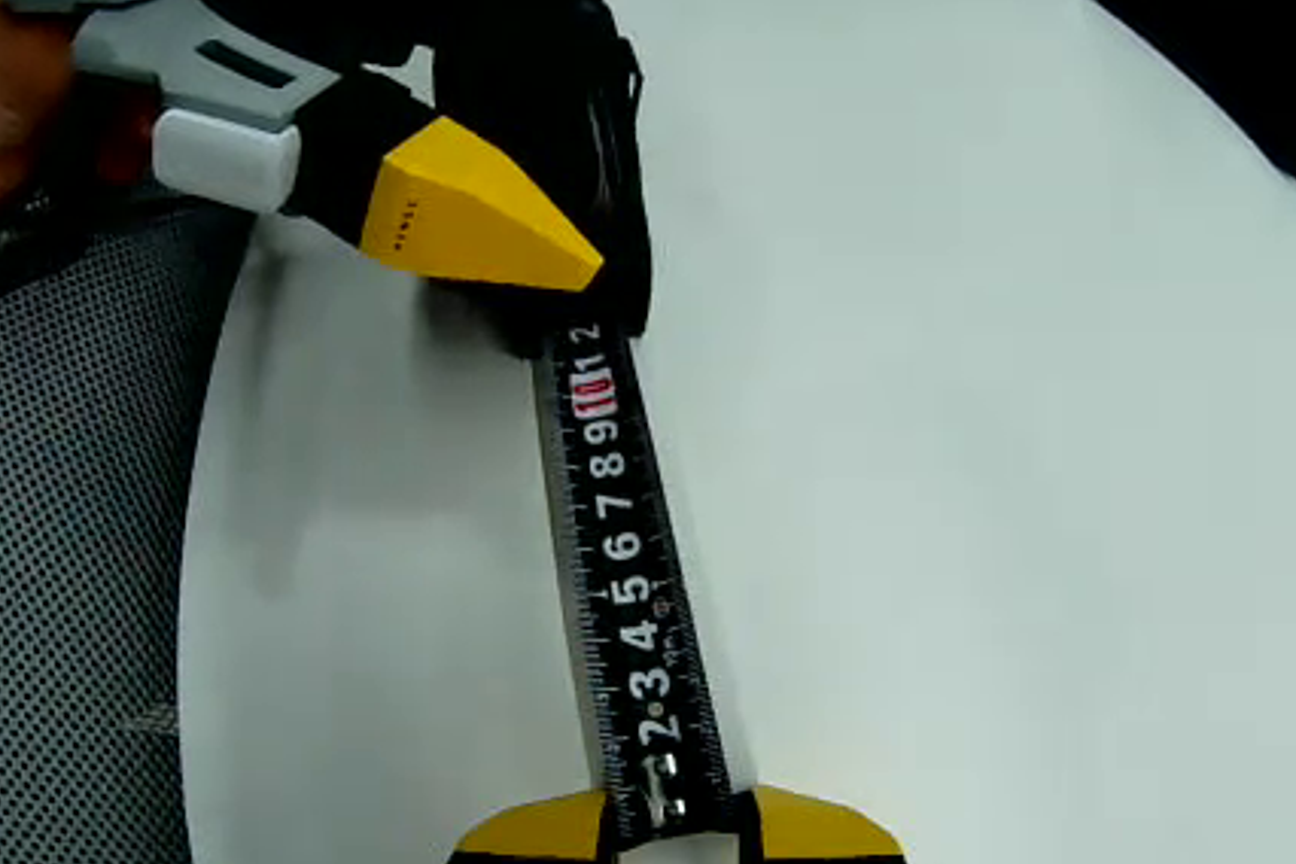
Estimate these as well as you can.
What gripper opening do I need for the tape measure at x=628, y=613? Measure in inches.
Somewhere near 0.9 in.

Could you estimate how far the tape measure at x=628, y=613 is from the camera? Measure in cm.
About 12.0 cm from the camera.

